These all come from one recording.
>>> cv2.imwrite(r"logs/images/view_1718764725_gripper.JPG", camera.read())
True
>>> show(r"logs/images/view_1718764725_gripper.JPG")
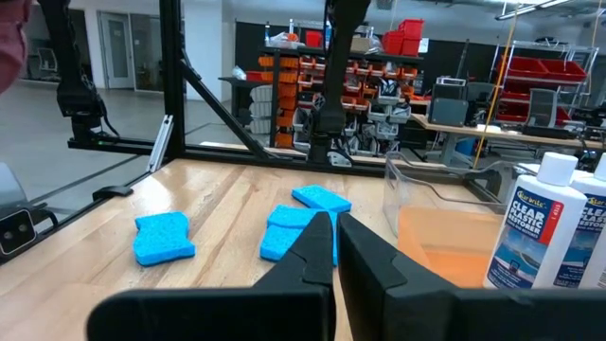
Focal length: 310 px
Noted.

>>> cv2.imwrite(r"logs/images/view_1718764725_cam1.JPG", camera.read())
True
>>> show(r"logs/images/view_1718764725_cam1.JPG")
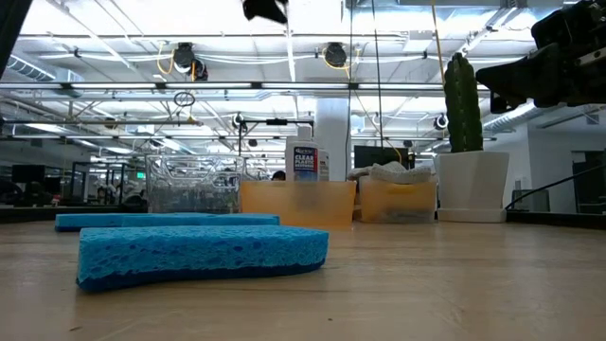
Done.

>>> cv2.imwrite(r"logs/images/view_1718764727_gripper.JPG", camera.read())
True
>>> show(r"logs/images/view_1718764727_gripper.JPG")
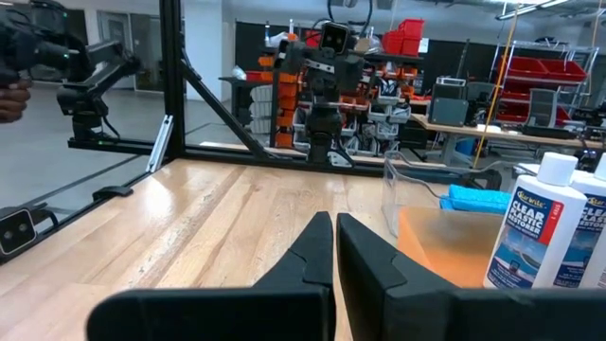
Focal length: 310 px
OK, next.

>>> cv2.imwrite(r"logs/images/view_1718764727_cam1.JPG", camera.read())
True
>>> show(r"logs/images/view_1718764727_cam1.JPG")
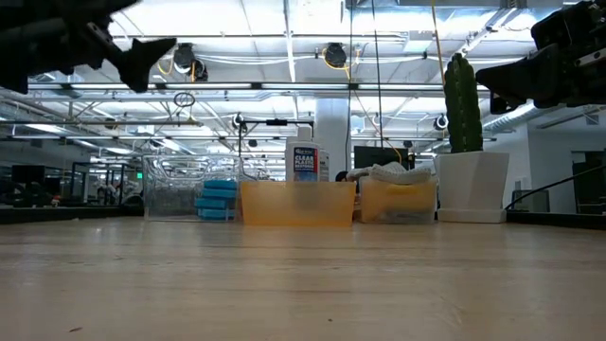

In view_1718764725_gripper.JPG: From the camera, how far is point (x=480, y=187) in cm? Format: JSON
{"answer_cm": 71.5}
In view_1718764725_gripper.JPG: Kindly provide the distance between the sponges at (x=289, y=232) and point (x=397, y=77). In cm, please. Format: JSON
{"answer_cm": 186.3}
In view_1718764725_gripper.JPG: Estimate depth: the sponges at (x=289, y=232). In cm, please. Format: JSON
{"answer_cm": 43.8}
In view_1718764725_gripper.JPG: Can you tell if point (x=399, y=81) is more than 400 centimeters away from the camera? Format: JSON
{"answer": false}
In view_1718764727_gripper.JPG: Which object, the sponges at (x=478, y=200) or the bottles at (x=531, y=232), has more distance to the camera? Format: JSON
{"answer": "sponges"}
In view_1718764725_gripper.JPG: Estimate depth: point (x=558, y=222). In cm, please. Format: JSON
{"answer_cm": 25.2}
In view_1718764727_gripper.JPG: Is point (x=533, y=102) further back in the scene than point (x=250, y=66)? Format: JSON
{"answer": false}
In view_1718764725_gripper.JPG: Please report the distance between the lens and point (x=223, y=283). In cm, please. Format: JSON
{"answer_cm": 35.0}
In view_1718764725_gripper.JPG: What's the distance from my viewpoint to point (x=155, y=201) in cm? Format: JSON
{"answer_cm": 53.5}
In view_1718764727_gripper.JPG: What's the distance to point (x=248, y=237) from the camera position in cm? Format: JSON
{"answer_cm": 45.1}
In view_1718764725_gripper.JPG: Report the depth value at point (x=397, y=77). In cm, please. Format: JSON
{"answer_cm": 203.5}
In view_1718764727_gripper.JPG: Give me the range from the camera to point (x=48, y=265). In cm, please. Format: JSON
{"answer_cm": 34.9}
